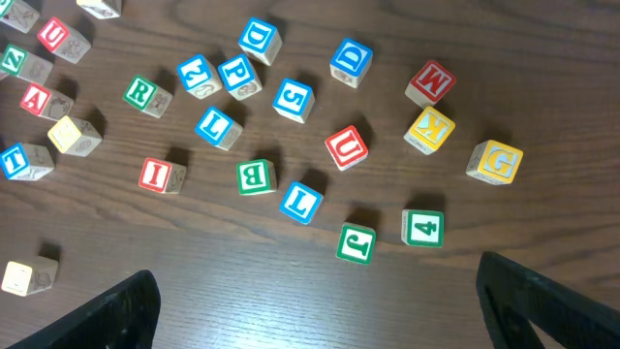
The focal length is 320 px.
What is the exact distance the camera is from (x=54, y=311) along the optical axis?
34.6 centimetres

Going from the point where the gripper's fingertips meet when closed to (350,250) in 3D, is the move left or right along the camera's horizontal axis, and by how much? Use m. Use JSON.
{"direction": "right", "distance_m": 0.039}

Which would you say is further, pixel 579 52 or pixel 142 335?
pixel 579 52

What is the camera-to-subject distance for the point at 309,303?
310 millimetres

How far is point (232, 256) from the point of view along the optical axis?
324 mm

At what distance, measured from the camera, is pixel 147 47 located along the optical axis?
0.36m

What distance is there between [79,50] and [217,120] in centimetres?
20.6

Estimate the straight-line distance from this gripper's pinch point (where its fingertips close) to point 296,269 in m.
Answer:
0.23

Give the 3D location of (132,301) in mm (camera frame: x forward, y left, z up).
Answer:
(83, 47, -34)

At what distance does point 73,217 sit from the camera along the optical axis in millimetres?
353

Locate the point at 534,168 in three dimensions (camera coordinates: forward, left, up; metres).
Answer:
(0.293, -0.214, 0.004)

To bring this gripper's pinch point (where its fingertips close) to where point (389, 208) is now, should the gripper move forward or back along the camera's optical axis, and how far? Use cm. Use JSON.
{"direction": "forward", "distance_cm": 21.2}

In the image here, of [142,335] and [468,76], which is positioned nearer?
[142,335]

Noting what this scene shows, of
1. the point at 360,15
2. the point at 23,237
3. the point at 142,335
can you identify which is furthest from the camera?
the point at 23,237

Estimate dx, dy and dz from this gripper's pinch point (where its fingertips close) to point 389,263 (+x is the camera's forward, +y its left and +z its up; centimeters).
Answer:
(20.8, -8.0, -5.2)

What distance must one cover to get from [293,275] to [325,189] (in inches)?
3.62

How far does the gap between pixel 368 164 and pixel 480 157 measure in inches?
3.90

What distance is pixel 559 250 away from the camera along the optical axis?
0.932 feet

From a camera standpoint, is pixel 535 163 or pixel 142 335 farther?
pixel 535 163

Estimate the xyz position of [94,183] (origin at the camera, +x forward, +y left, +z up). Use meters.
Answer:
(0.353, 0.241, -0.012)

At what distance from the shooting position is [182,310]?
0.33 meters

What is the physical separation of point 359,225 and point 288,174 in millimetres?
88

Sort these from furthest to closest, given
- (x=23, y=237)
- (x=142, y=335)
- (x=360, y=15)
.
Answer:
(x=23, y=237)
(x=360, y=15)
(x=142, y=335)

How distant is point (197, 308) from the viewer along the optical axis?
0.33 meters

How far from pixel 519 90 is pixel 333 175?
0.647 ft

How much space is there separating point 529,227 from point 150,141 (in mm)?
394

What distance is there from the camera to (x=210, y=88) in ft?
1.08
